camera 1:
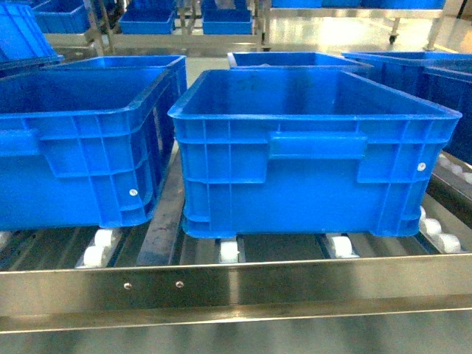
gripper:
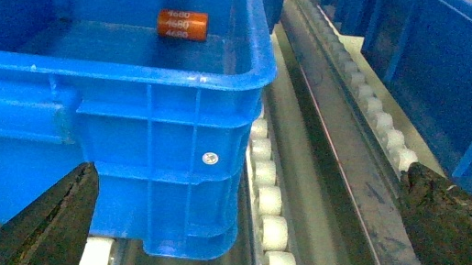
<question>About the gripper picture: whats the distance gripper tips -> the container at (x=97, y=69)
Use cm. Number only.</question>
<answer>12</answer>
